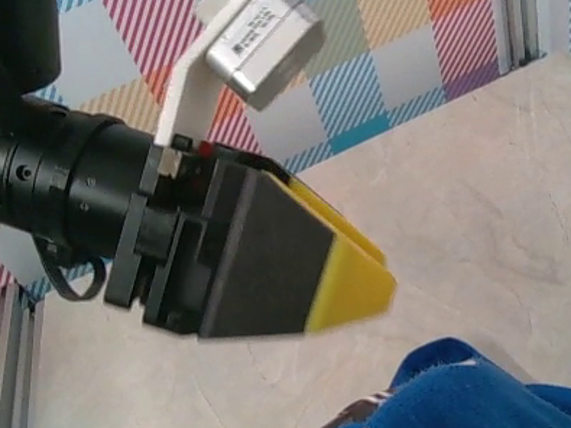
Question: Looking at this photo, what's the depth of point (388, 44)?
[A] 18 cm
[B] 36 cm
[C] 72 cm
Answer: C

Question: Seen from the camera, which is farther off, point (467, 64) or point (567, 197)?
[A] point (567, 197)
[B] point (467, 64)
Answer: B

Question: Is point (315, 427) nearer to the camera than point (59, 86), or the other way round?
[A] point (315, 427)
[B] point (59, 86)
Answer: A

Question: Say the depth of point (550, 308).
[A] 244 cm
[B] 42 cm
[C] 75 cm
[D] 135 cm
Answer: B

Question: What's the depth of point (292, 120) in this frame?
[A] 40 cm
[B] 73 cm
[C] 240 cm
[D] 133 cm
Answer: B

Question: If I drew a straight line from point (315, 427) to point (59, 86), how long would it be?
[A] 26 cm
[B] 15 cm
[C] 9 cm
[D] 45 cm
Answer: D

Question: Not the pixel distance, the real one: how far is point (550, 308) from point (467, 64)?
[A] 21 cm
[B] 45 cm
[C] 31 cm
Answer: B

